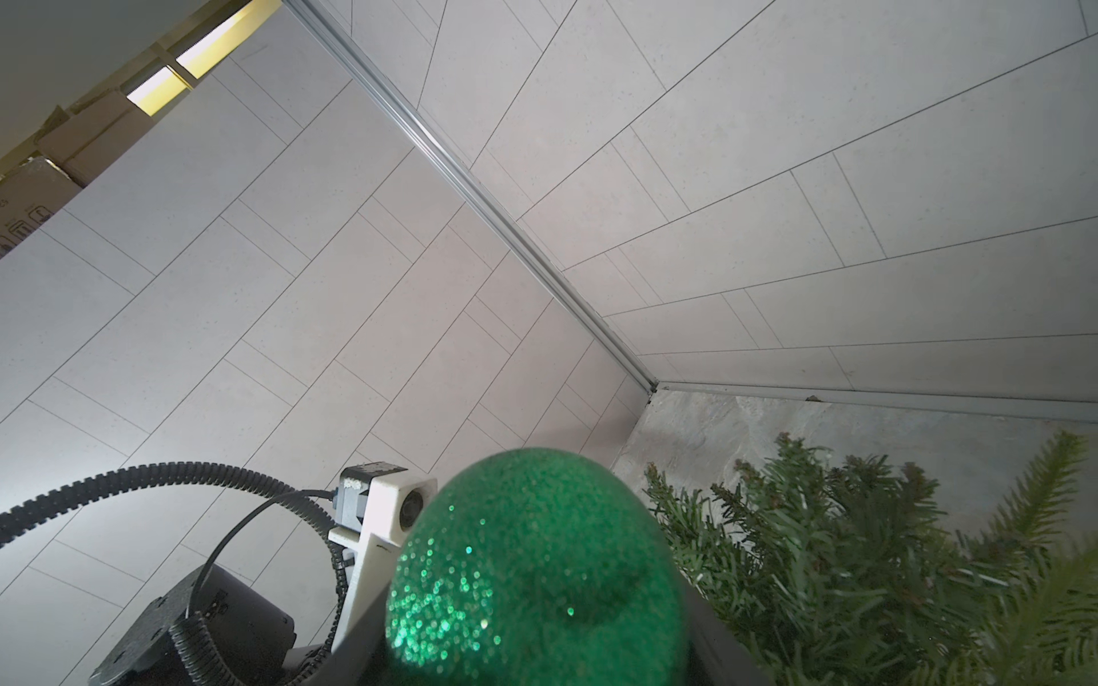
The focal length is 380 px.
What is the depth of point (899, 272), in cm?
39.2
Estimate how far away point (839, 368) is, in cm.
53.5
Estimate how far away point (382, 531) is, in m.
0.216
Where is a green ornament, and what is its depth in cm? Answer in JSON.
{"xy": [535, 591], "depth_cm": 6.3}
